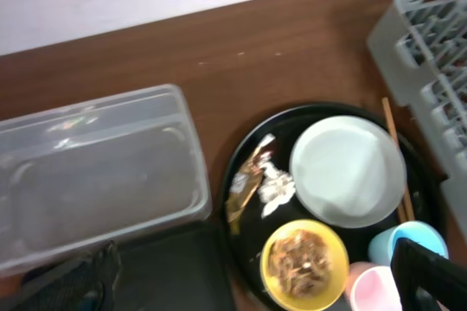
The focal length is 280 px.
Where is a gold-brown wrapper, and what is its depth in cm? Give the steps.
Position in the image: (246, 180)
Edge pixels: (229, 222), (266, 134)
Apparent size = sqrt((266 - 229)^2 + (222 - 134)^2) = 95 px
Real size: about 14.8 cm
Distance = focal length * real size / apparent size = 280 * 14.8 / 95 = 43.6 cm
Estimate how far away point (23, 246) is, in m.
0.414
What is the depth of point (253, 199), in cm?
45.2
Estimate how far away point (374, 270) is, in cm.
35.7
